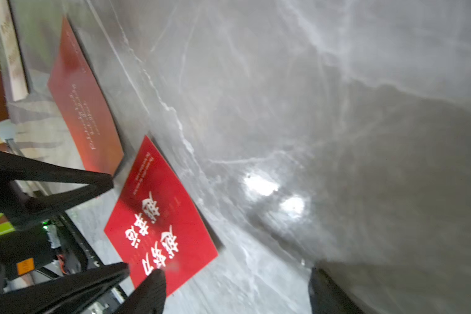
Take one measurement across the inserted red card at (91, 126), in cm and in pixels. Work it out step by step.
Physical size ≈ 13.8 cm
Edge pixels: (58, 52), (113, 174)
Size in pixels = √((113 − 58)² + (174 − 52)²) = 134 px
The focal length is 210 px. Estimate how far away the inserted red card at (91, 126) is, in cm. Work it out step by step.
Depth = focal length × physical size / size in pixels = 210 × 13.8 / 134 = 21.6 cm
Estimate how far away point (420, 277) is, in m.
0.074
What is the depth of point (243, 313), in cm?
13.0
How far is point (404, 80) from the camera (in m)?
0.067
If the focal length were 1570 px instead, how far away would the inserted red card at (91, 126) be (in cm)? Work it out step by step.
Depth = focal length × physical size / size in pixels = 1570 × 13.8 / 134 = 161.7 cm
